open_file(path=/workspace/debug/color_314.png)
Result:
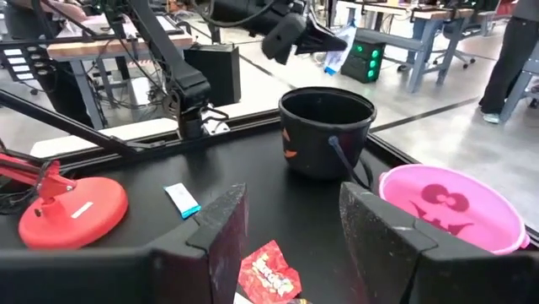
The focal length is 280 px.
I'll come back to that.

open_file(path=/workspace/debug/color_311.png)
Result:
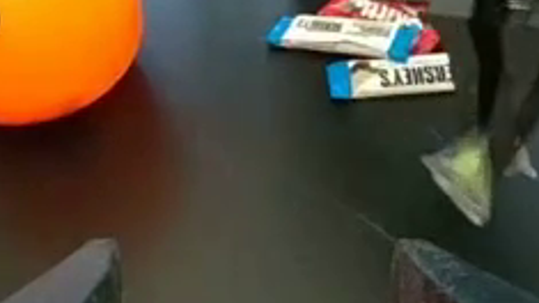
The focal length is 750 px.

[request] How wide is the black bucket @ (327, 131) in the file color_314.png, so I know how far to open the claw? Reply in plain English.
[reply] Looks like 0.150 metres.
